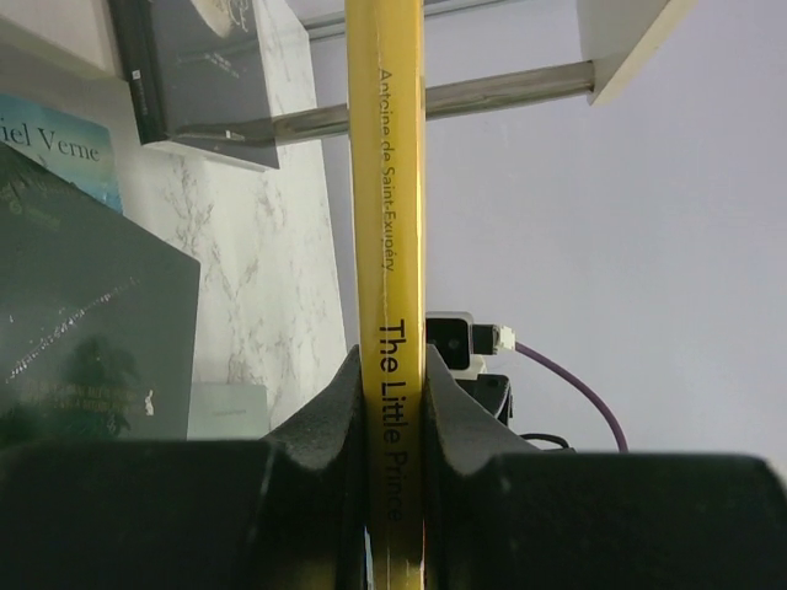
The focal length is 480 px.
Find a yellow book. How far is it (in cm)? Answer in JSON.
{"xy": [384, 27], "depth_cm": 8.4}
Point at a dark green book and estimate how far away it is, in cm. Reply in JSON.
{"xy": [100, 295], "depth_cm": 23.7}
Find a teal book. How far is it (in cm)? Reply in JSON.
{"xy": [71, 146], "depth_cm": 25.0}
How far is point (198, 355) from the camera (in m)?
0.387
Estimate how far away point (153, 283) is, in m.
0.278
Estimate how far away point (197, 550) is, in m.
0.031
